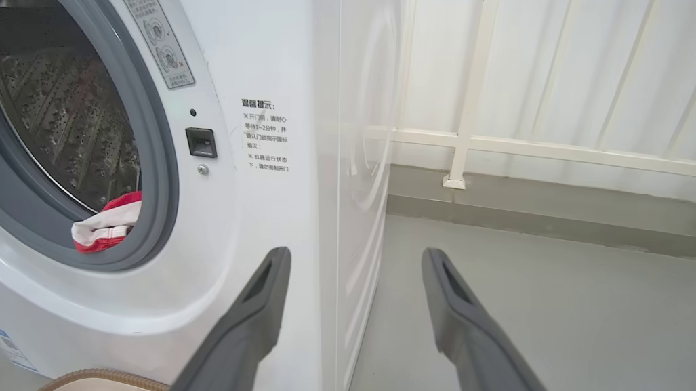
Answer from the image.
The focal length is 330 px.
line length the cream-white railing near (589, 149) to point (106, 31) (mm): 1274
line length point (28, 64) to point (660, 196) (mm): 1774
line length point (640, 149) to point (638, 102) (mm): 153
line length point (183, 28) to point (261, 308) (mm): 223
